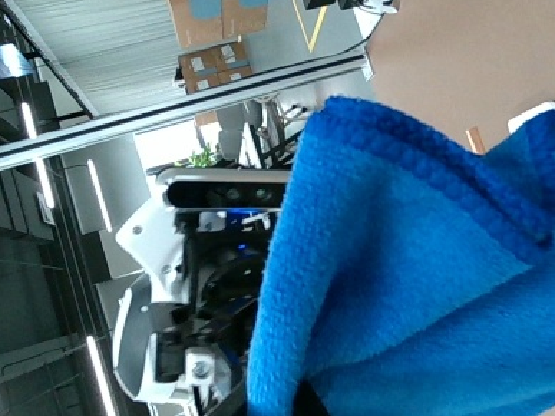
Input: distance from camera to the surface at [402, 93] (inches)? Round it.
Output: 45 inches
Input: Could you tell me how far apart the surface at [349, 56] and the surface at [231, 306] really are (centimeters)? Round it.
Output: 112 centimeters
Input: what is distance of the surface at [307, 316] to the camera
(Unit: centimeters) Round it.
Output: 13 centimeters
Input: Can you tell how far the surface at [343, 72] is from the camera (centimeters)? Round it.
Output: 130 centimeters
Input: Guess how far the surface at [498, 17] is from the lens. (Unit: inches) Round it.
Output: 29 inches
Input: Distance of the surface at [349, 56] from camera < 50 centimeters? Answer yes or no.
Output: no
